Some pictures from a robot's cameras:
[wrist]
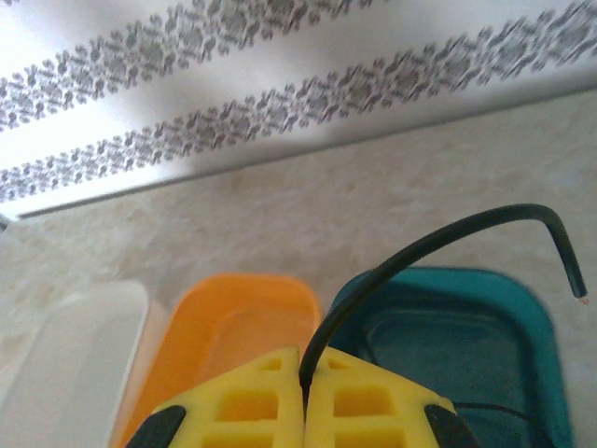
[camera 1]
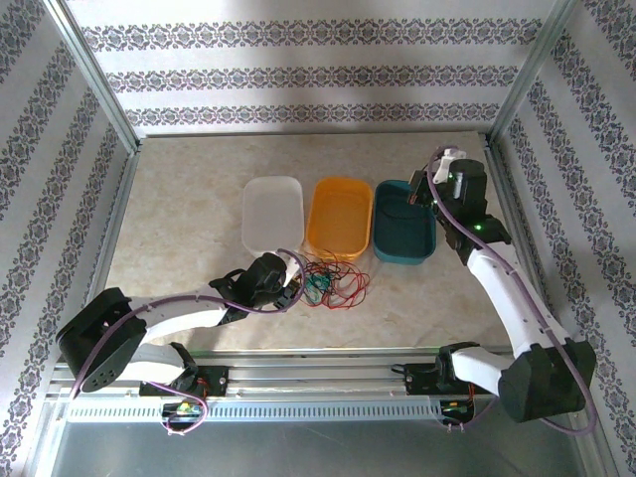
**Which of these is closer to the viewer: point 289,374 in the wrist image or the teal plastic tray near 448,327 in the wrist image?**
point 289,374 in the wrist image

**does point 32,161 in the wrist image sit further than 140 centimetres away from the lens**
no

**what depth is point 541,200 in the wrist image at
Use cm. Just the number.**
37.8

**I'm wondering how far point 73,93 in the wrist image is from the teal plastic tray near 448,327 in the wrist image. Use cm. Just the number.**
57.4

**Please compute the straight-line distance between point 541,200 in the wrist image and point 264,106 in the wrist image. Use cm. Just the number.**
35.8

